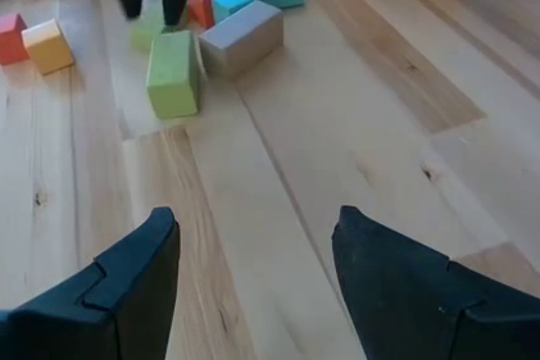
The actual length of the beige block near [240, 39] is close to 2.7 inches.
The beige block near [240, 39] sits 11.8 inches from the camera.
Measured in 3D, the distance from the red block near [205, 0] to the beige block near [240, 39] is 2.4 inches.
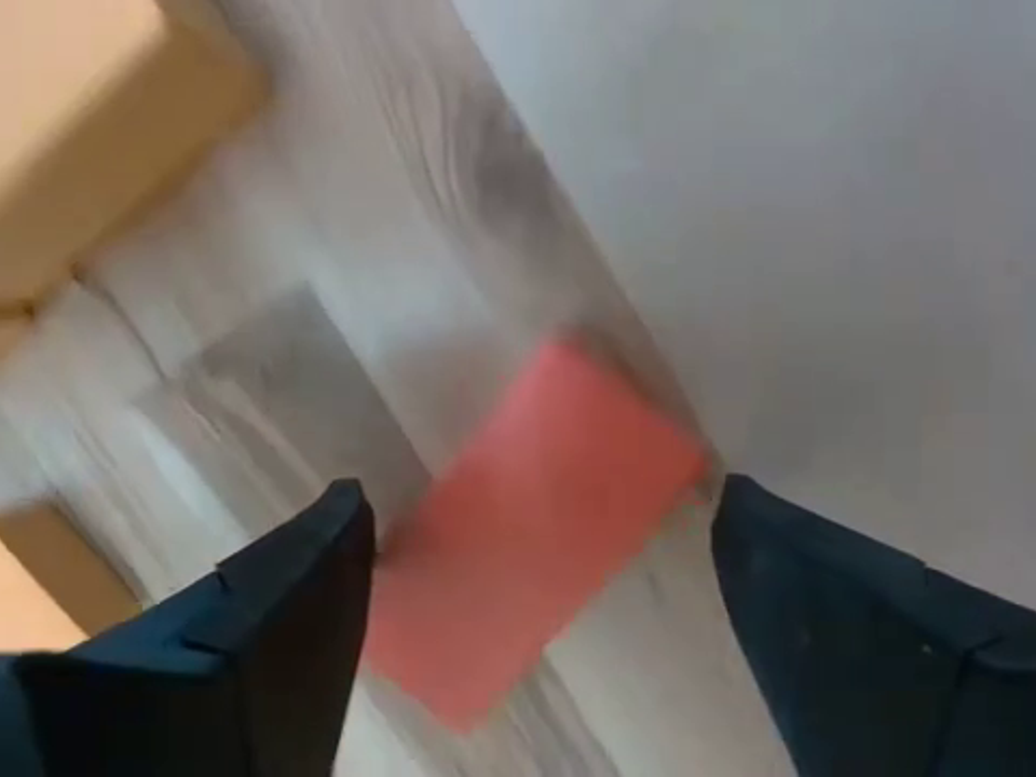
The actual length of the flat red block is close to 2.4 inches.
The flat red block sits 4.2 inches from the camera.
